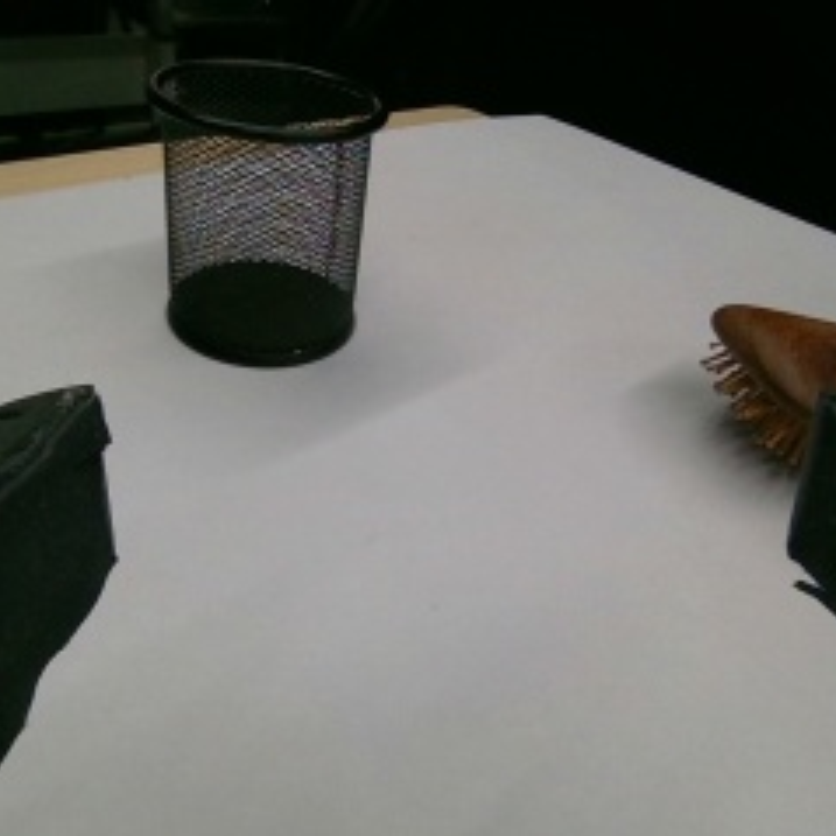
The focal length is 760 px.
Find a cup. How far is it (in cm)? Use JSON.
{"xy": [281, 138], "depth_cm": 25.4}
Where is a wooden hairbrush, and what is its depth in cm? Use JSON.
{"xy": [785, 358], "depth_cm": 29.2}
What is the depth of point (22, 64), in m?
1.530
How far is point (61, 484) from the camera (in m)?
0.080
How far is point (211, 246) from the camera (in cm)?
28.4
